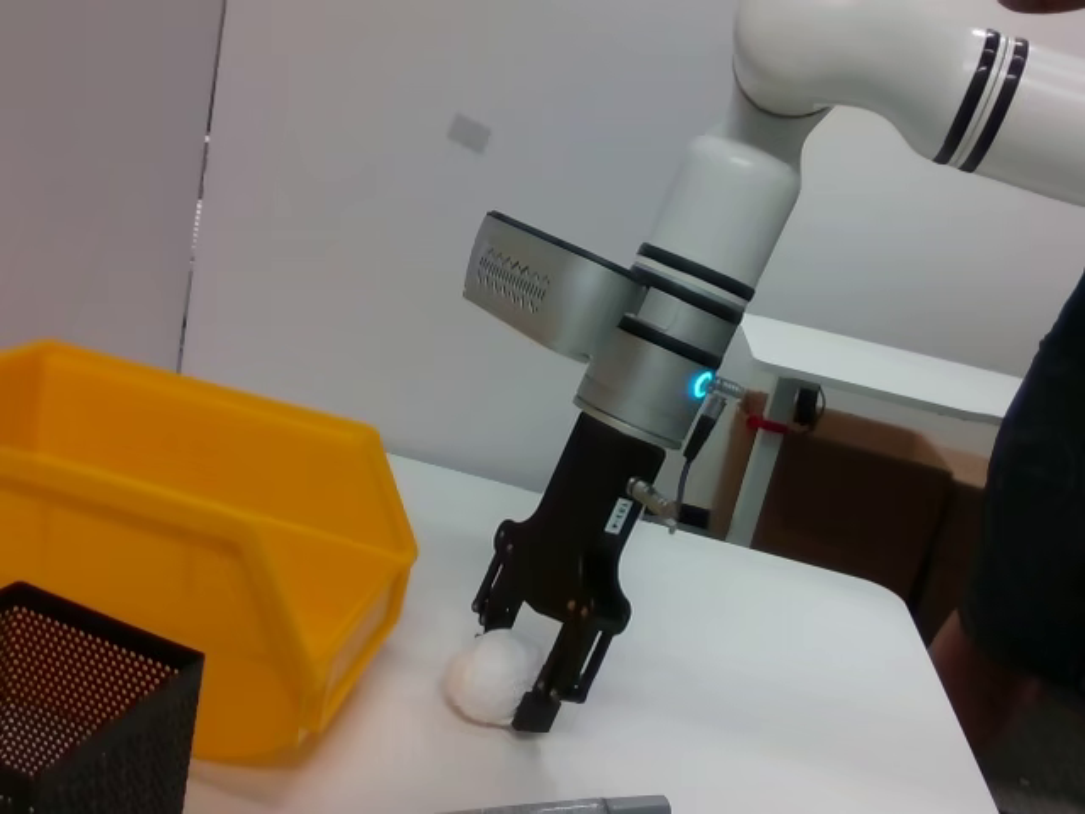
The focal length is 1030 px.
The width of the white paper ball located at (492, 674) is 3.8 centimeters.
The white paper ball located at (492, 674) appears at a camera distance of 49.9 centimeters.
